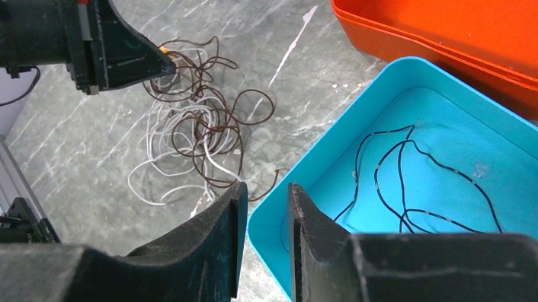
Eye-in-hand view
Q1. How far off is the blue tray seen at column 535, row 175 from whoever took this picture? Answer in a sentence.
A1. The blue tray has a depth from the camera of 0.221 meters.

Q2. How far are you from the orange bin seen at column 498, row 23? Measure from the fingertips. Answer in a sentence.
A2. The straight-line distance between the gripper tips and the orange bin is 0.238 meters.

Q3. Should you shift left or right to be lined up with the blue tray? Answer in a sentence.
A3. Relative to the gripper, the blue tray is on the right.

